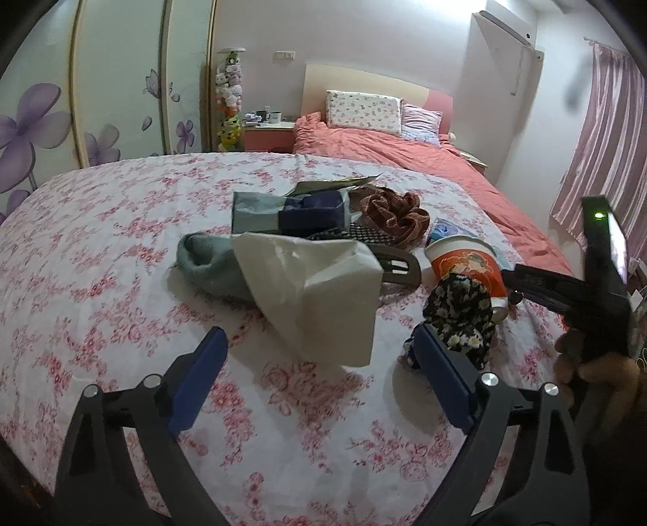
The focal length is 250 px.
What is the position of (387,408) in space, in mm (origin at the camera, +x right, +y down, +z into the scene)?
(42, 92, 138)

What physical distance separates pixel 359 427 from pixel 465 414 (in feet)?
0.28

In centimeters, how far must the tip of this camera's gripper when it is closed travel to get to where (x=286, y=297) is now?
3.1

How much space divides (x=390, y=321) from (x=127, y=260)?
0.847 feet

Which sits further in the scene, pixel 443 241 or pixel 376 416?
pixel 443 241

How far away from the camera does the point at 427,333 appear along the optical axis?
10.1 centimetres

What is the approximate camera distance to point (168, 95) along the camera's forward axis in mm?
1052

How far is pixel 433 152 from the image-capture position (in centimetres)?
169.6

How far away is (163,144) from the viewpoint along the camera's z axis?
121.4 centimetres

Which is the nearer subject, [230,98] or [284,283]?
[284,283]

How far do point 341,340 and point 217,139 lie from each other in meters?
2.32

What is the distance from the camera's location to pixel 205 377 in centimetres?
8.5

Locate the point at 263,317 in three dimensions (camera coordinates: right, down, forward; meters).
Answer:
(-0.045, 0.039, 0.179)

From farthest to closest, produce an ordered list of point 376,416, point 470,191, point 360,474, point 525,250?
point 470,191
point 525,250
point 376,416
point 360,474

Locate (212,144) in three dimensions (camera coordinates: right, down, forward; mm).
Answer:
(-1025, -1111, 1944)

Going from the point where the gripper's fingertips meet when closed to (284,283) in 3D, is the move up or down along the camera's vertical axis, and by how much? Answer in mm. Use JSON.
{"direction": "up", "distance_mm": 23}

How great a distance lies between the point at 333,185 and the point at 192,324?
0.730ft

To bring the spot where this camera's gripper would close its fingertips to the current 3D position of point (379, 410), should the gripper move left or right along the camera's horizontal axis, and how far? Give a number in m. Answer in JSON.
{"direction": "right", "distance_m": 0.036}

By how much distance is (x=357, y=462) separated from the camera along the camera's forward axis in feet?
0.36

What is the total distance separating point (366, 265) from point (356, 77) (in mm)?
2248

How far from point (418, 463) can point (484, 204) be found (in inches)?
54.36

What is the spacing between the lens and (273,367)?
0.15m

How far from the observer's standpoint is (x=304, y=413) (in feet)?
0.43

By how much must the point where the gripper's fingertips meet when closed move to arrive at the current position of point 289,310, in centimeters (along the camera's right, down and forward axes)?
(-2.0, -0.8, 1.6)

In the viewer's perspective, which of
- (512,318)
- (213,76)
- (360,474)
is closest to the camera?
(360,474)

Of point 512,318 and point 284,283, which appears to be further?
point 512,318

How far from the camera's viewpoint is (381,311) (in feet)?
0.65
